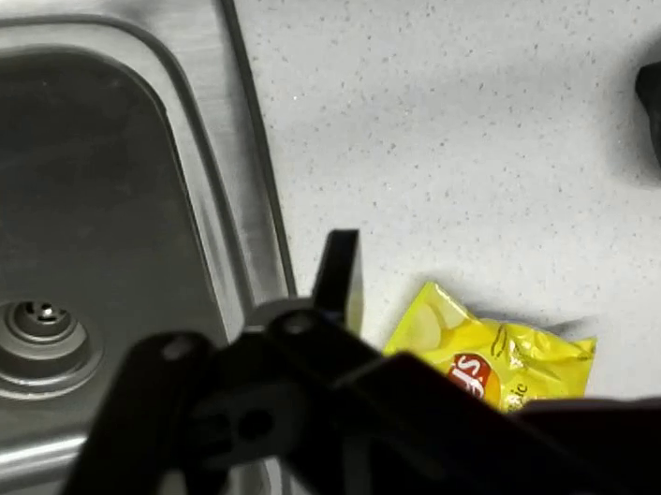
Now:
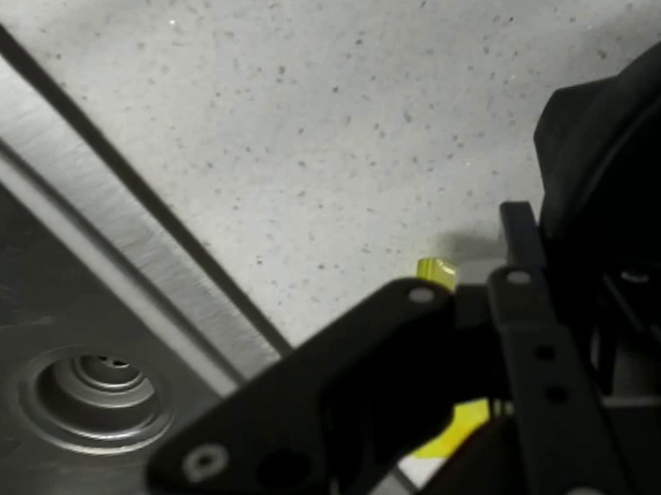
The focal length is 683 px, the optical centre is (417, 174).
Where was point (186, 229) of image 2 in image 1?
[283, 224]
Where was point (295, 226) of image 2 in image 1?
hidden
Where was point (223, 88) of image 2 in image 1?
[355, 146]
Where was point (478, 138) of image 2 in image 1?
[478, 217]
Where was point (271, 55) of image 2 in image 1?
[392, 136]
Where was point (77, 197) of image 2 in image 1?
[230, 185]
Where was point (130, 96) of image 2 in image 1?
[299, 134]
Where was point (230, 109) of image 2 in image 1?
[352, 159]
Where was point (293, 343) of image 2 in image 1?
hidden
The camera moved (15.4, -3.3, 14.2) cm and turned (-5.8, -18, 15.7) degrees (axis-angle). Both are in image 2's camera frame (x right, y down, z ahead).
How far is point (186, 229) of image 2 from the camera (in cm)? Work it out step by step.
Same point in image 1: (283, 224)
Lens distortion: small
Corrected for the turn = (283, 224) rotated by (5.8, 18, -15.7) degrees = (506, 160)
Parallax in x = 506 - 186 = 320 px
Pixels from centre = 506 - 417 = 89 px
Depth = (focal length · move right - pixels from centre · move ahead) / parallax = (683 · 15.4 - 89 · 14.2) / 320 = (10518.2 - 1263.8) / 320 = 9254.4 / 320 = 28.9 cm
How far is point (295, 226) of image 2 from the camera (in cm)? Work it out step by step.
Same point in image 1: hidden, so can't triangulate
Depth by eye ≈ 29.5 cm
